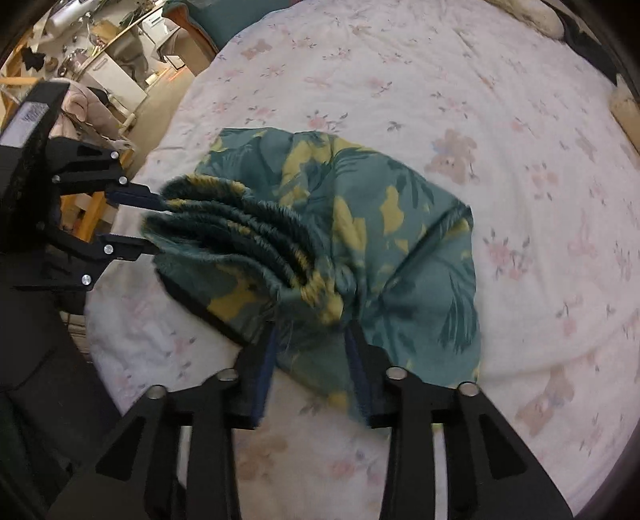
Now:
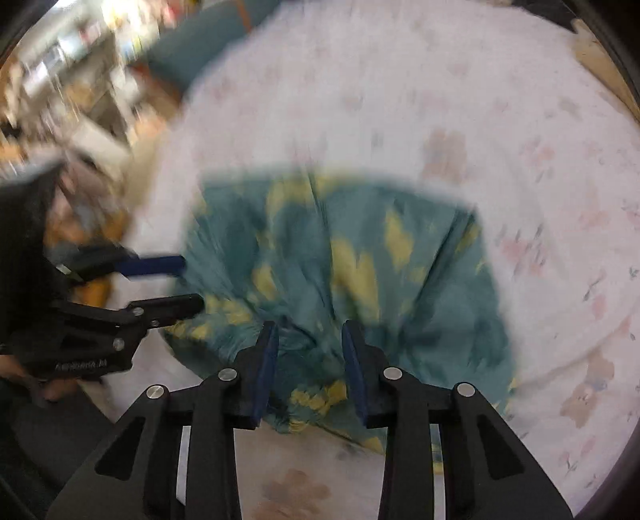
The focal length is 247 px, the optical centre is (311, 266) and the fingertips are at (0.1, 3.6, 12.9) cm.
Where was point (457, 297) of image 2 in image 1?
[438, 278]
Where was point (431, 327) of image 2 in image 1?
[409, 299]
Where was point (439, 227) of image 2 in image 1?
[433, 209]
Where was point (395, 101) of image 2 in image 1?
[419, 95]
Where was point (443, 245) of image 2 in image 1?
[434, 227]
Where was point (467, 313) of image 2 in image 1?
[445, 296]
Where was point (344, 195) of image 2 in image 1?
[356, 159]
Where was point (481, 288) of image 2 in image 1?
[464, 276]
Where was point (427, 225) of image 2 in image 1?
[422, 204]
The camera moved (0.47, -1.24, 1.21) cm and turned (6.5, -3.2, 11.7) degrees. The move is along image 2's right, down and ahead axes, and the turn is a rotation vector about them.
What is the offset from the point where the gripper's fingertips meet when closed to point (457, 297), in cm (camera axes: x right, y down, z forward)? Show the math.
Match in image 1: (438, 278)
Lens distortion: too large to triangulate
Depth by eye ≈ 12.3 cm
Right of the camera ≈ 8.3 cm
Down from the camera ≈ 1.7 cm
From the fingertips = (right, down, depth) - fingertips = (8.3, 1.7, 12.3) - (0.1, 3.6, 12.9) = (8.2, -1.9, -0.6) cm
Would the fingertips close on that exact spot? no
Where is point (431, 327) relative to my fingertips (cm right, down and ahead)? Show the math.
Match in image 1: (409, 299)
Lens distortion: too large to triangulate
Depth by eye ≈ 12.2 cm
Right of the camera ≈ 6.6 cm
Down from the camera ≈ 3.4 cm
From the fingertips = (right, down, depth) - fingertips = (6.6, 3.4, 12.2) - (0.1, 3.6, 12.9) = (6.5, -0.2, -0.7) cm
Would the fingertips close on that exact spot? no
